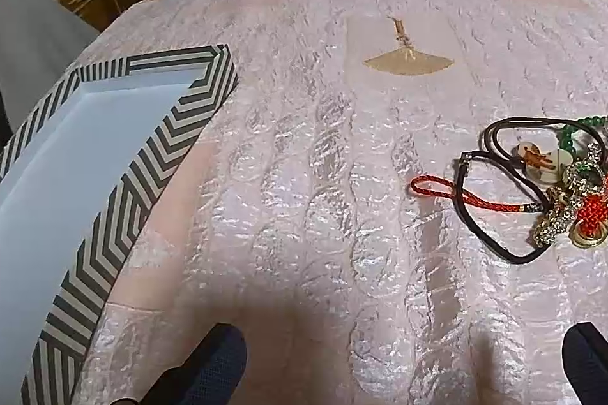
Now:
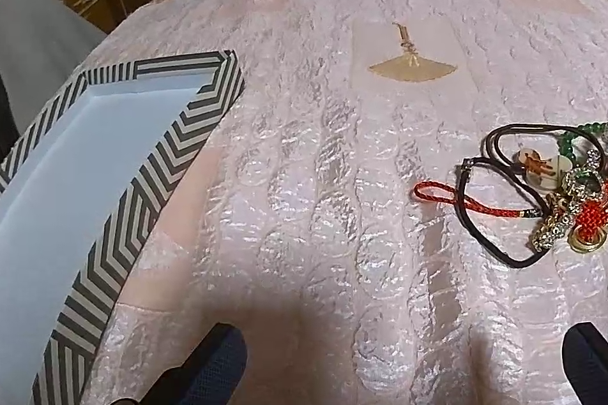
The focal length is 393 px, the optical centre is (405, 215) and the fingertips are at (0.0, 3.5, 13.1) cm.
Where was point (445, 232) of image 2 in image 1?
[443, 227]
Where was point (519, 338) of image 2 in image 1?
[521, 336]
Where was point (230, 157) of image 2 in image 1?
[222, 152]
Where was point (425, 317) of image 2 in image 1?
[423, 316]
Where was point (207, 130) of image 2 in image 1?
[199, 125]
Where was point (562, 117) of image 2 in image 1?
[561, 110]
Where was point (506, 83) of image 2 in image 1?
[504, 76]
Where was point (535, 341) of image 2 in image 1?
[538, 340]
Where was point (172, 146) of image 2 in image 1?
[164, 141]
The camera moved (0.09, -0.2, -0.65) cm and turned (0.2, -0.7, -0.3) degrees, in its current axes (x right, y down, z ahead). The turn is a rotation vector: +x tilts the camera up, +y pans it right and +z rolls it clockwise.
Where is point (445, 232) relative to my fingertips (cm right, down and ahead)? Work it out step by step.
Match in image 1: (443, 227)
Lens distortion: small
With the camera's turn undone = (443, 227) rotated by (-0.2, 0.7, 0.3) degrees = (448, 229)
Parallax in x = 448 − 445 = 3 px, too small to triangulate
Depth ≈ 21.3 cm
Right of the camera = (x − centre x) × depth / focal length = (445 − 405) × 21.3 / 393 = 2.2 cm
Down from the camera = (y − centre y) × depth / focal length = (232 − 215) × 21.3 / 393 = 0.9 cm
From the fingertips = (right, down, depth) − fingertips = (2.2, 0.9, 21.3) − (0.0, 3.5, 13.1) = (2.2, -2.6, 8.2) cm
If I closed now, would that point be between the fingertips? no
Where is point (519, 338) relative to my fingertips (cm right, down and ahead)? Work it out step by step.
Match in image 1: (521, 336)
Lens distortion: small
With the camera's turn undone = (521, 336) rotated by (-0.2, 0.7, 0.3) degrees = (526, 339)
Parallax in x = 526 − 519 = 7 px, too small to triangulate
Depth ≈ 17.5 cm
Right of the camera ≈ 5.4 cm
Down from the camera ≈ 5.9 cm
From the fingertips = (right, down, depth) − fingertips = (5.4, 5.9, 17.5) − (0.0, 3.5, 13.1) = (5.4, 2.4, 4.4) cm
If I closed now, would that point be between the fingertips? no
